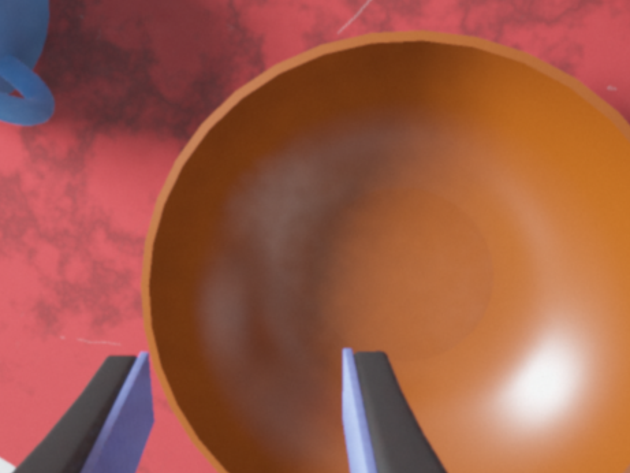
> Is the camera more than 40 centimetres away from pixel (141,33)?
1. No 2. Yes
1. No
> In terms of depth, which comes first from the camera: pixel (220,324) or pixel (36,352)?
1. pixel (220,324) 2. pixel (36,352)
1. pixel (220,324)
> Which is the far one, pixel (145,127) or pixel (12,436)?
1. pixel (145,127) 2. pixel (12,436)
2. pixel (12,436)
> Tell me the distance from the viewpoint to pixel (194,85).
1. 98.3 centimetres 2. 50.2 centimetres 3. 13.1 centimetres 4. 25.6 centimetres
4. 25.6 centimetres
